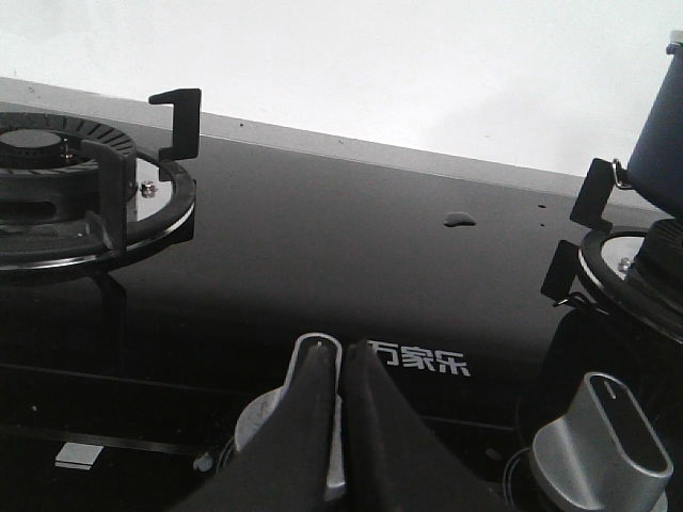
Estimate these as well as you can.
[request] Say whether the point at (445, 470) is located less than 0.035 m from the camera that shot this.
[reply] No.
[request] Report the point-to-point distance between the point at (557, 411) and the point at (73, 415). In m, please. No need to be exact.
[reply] 0.18 m.
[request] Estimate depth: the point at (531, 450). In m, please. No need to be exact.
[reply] 0.17 m.
